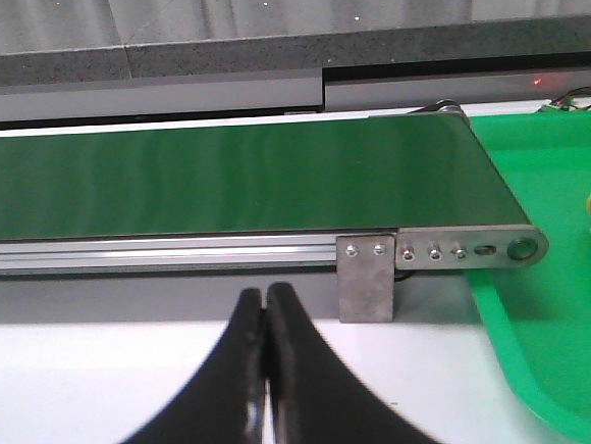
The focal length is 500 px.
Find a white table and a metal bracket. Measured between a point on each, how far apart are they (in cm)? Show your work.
White table: at (62, 384), depth ≈ 31.2 cm
Metal bracket: at (366, 279), depth ≈ 30.5 cm
Offset in the image plane ≈ 19.9 cm
Depth offset = 31.2 − 30.5 = 0.7 cm
Distance = √(offset in the image plane² + depth offset²) = √(19.9² + 0.7²) = 19.9 cm
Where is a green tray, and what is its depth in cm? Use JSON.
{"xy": [540, 333], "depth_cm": 29.9}
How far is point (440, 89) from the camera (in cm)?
57.9
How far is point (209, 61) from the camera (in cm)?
56.9
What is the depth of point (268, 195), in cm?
33.5
